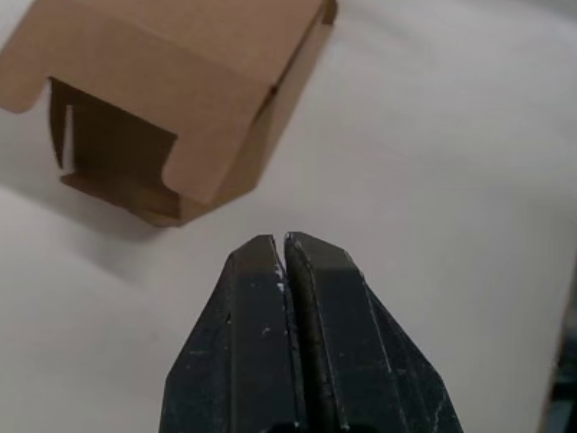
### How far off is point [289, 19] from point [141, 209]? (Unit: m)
Close to 0.090 metres.

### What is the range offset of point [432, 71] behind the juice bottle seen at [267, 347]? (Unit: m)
I don't see any juice bottle in this image.

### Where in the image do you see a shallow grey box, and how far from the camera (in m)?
I can't find the shallow grey box in this picture.

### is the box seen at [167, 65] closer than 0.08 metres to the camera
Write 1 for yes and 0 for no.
0

